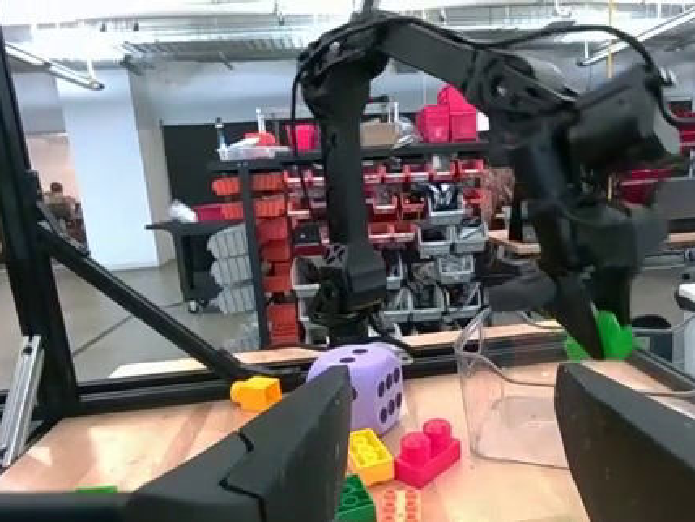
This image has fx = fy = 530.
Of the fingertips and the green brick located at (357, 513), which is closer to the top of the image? The fingertips are closer to the top edge than the green brick located at (357, 513).
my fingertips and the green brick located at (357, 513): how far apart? Around 31.7cm to the green brick located at (357, 513).
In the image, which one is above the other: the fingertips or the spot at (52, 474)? The fingertips appear above the spot at (52, 474) in the image.
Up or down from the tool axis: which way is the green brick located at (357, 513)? You'd move down.
